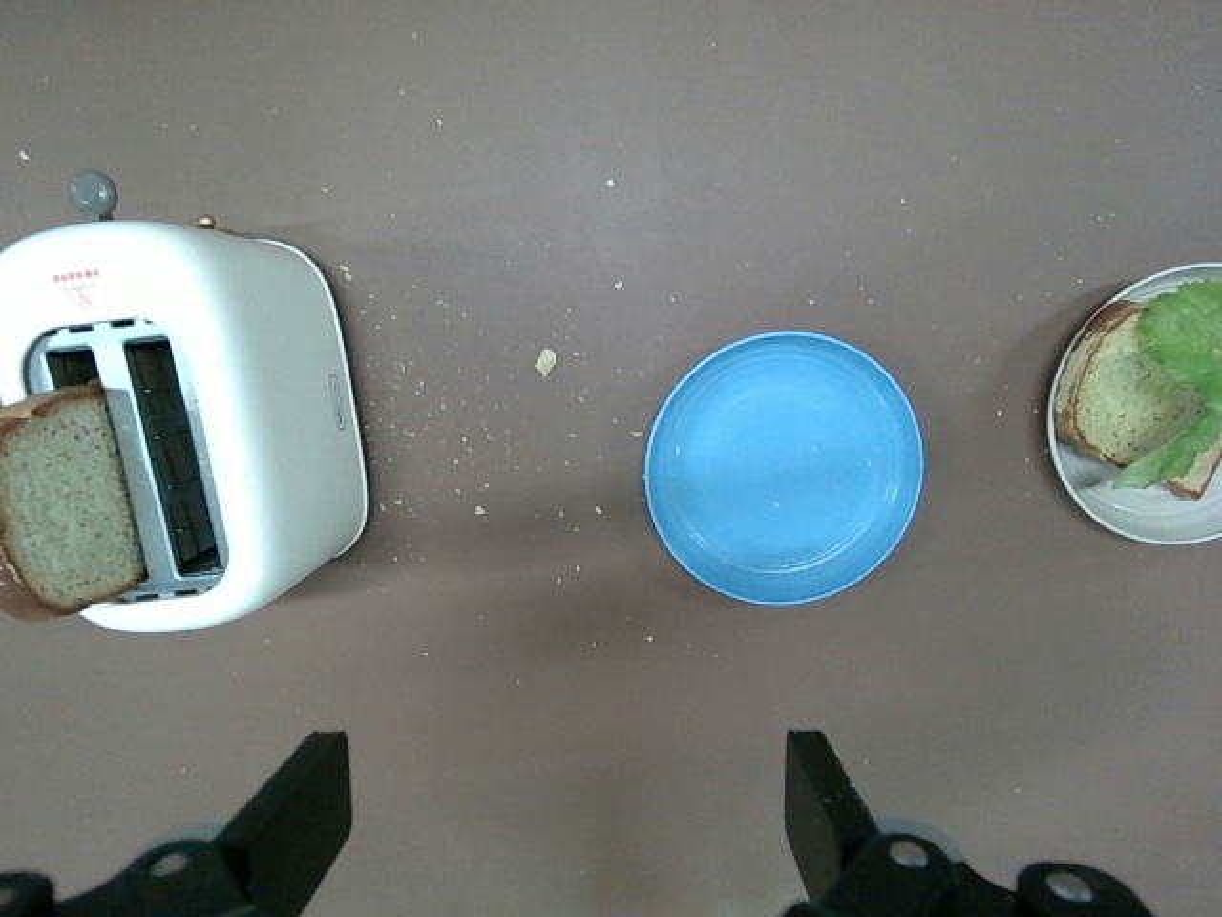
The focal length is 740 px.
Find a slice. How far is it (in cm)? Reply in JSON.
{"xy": [69, 543], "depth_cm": 36.0}
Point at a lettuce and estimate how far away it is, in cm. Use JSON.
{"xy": [1180, 323], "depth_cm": 46.5}
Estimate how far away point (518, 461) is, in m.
0.550
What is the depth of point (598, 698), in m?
0.584
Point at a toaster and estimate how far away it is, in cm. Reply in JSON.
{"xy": [205, 329], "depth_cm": 37.6}
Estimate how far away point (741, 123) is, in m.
0.505
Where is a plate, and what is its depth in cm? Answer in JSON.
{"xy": [783, 457], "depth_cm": 54.2}
